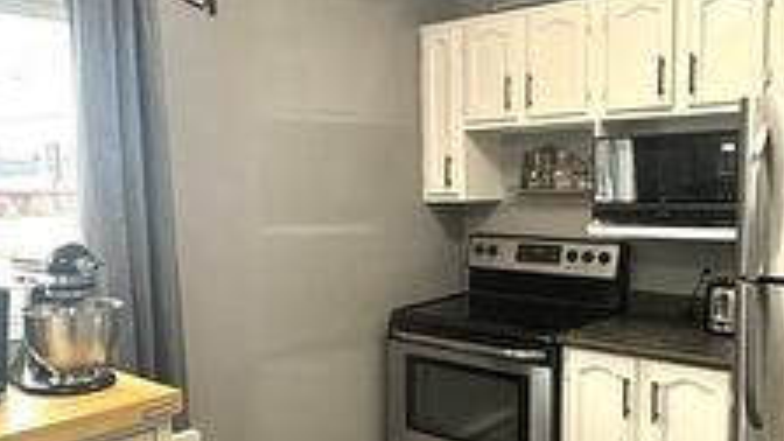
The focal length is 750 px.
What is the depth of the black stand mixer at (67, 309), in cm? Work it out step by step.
Endpoints: (79, 241), (60, 394)
Physical size ≈ 37.0 cm
Size in the image = sqrt((79 - 60)^2 + (394 - 241)^2) = 154 px
Depth = focal length * physical size / size in the image = 750 * 37.0 / 154 = 180.2 cm
